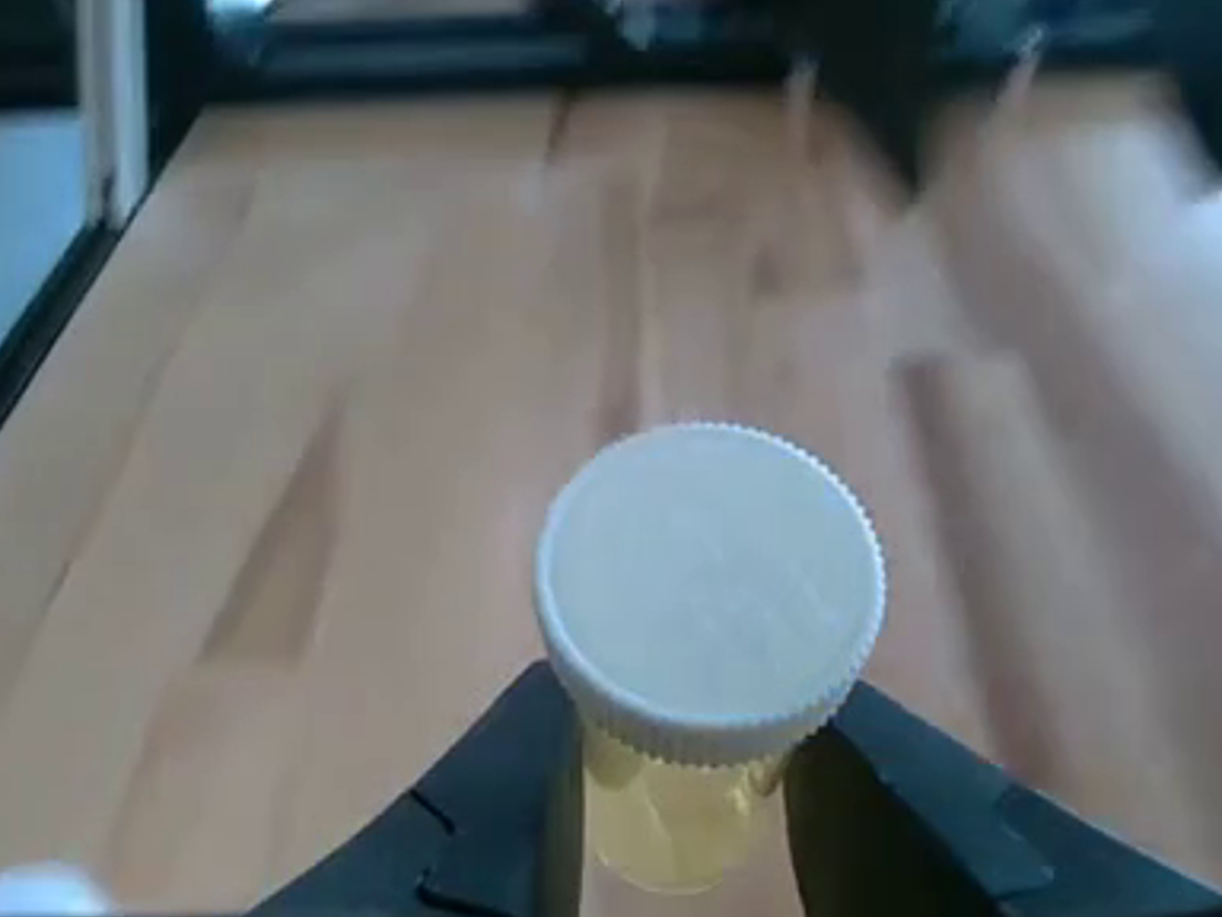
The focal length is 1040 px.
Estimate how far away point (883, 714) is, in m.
0.090
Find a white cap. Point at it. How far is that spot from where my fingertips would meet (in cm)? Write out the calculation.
Where the fingertips would meet: at (690, 698), depth ≈ 10.9 cm
White cap: at (708, 558), depth ≈ 7.4 cm
Ahead = object depth - fingertip depth = 7.4 - 10.9 = -3.5 cm
Right of the fingertips ≈ -0.2 cm
Down from the fingertips ≈ -1.6 cm
Total distance = √(ahead² + right² + down²) = √((-3.5)² + (-0.2)² + (-1.6)²) = 3.9 cm
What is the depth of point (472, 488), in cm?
33.5
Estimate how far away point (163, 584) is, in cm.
31.2
